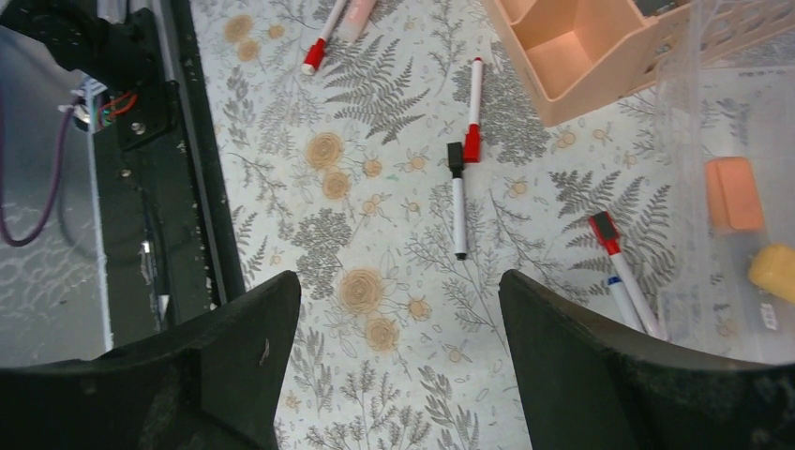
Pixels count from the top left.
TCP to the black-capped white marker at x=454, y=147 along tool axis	203 millimeters
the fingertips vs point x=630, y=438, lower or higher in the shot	higher
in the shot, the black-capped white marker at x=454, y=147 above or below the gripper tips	above
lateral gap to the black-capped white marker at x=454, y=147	47 millimeters to the right
